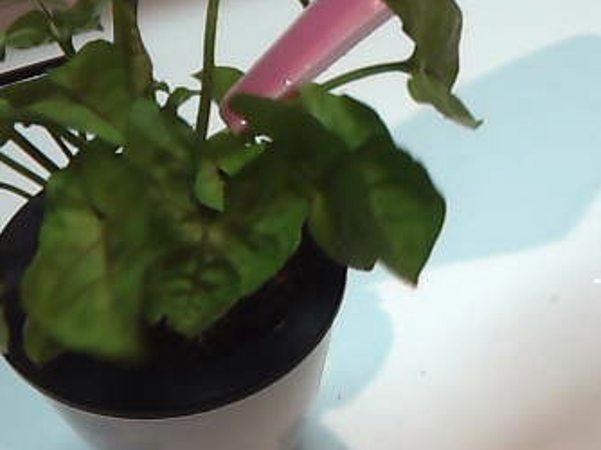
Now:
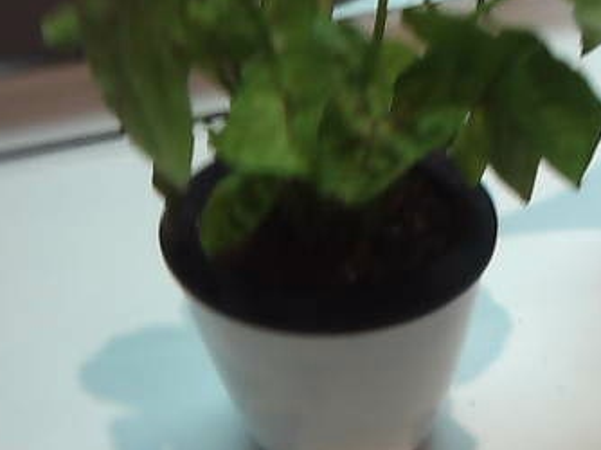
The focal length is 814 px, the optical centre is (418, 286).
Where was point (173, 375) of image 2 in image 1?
[26, 404]
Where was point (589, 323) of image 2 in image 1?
[447, 298]
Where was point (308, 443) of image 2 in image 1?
out of view
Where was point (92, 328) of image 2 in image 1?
out of view
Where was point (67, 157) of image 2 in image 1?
out of view
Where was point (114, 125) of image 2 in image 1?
out of view
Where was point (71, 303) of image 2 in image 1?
out of view
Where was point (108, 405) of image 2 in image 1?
out of view
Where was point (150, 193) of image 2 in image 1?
out of view
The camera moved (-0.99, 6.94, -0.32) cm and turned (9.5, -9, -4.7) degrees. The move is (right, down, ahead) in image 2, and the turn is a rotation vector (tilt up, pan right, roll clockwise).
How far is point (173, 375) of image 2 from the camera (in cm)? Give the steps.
In image 1: (26, 404)
Lens distortion: small
Corrected for the turn = (26, 404) rotated by (-9.5, 9, 4.7) degrees = (150, 508)
Disparity in y = 508 - 375 = 133 px
Pixels from centre = 508 - 286 = 222 px
Depth = (focal length * move down - pixels from centre * move ahead) / disparity = (814 * 6.94 - 222 * (-0.32)) / 133 = (5649.16 - (-71.04)) / 133 = 5720.2 / 133 = 43.0 cm
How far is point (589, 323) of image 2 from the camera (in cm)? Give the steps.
In image 1: (447, 298)
Lens distortion: small
Corrected for the turn = (447, 298) rotated by (-9.5, 9, 4.7) degrees = (572, 444)
Disparity in y = 444 - 323 = 121 px
Pixels from centre = 444 - 286 = 158 px
Depth = (focal length * move down - pixels from centre * move ahead) / disparity = (814 * 6.94 - 158 * (-0.32)) / 121 = (5649.16 - (-50.56)) / 121 = 5699.72 / 121 = 47.1 cm
